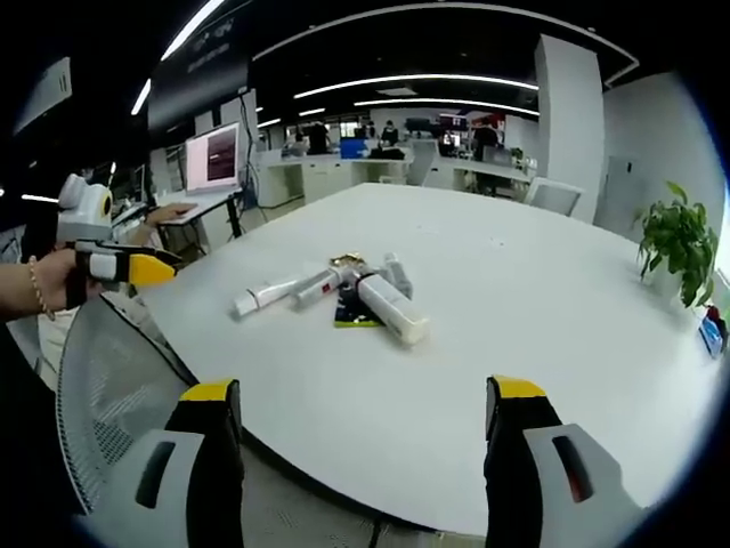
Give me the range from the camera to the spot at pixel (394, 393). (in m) Depth: 0.241 m.
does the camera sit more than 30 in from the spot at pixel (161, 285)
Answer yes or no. no
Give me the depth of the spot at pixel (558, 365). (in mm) Maybe 228 mm.
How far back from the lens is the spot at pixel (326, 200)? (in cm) 97.4 cm.
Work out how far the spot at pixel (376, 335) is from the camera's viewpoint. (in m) Roughly 0.320 m.
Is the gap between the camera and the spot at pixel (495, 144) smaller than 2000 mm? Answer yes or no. no
